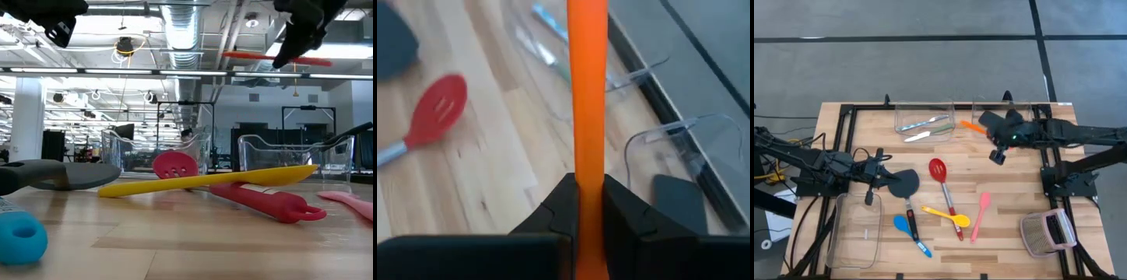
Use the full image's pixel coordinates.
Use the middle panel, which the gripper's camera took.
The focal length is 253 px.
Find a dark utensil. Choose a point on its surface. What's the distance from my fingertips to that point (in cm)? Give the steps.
Where the fingertips would meet: at (588, 183), depth: about 10.9 cm
Dark utensil: at (680, 202), depth: about 36.5 cm
Ahead = object depth - fingertip depth = 36.5 - 10.9 = 25.6 cm
Right of the fingertips: about 15.9 cm
Down from the fingertips: about 7.2 cm
Total distance = sqrt(ahead^2 + right^2 + down^2) = sqrt(25.6^2 + 15.9^2 + 7.2^2) = 31.0 cm
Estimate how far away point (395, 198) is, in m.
0.296
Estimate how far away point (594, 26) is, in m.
0.079
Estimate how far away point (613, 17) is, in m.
0.484
